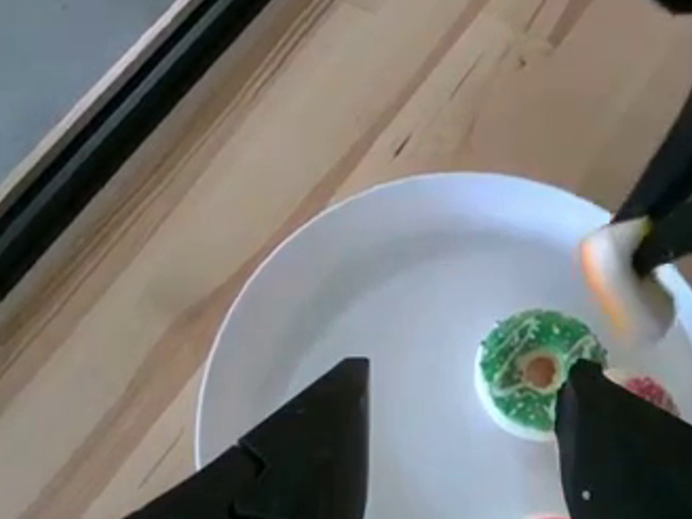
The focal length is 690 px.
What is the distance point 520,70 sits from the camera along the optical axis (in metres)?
0.33

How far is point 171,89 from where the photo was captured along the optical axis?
0.35m

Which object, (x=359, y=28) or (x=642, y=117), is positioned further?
(x=359, y=28)

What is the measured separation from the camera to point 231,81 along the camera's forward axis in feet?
1.17

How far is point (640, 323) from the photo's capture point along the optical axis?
0.20m

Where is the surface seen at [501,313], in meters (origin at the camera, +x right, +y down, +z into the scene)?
(0.065, 0.022, 0.281)

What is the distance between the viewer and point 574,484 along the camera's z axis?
0.09 meters

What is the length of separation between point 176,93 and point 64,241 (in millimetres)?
91

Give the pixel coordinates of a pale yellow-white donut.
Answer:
(623, 287)

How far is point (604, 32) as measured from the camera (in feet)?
1.08

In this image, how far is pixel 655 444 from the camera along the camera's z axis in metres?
0.07

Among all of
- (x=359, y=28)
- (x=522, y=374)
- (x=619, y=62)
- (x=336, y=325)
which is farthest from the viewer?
(x=359, y=28)

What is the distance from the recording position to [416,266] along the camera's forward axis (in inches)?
11.61

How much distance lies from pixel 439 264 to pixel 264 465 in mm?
230

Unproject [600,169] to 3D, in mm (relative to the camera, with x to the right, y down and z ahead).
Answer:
(116, -41, 301)

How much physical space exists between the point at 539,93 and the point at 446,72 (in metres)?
0.05

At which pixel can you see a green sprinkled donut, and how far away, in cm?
[534,368], 26.2 cm

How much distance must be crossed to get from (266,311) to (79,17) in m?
1.69

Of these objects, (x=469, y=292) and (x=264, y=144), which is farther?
(x=264, y=144)
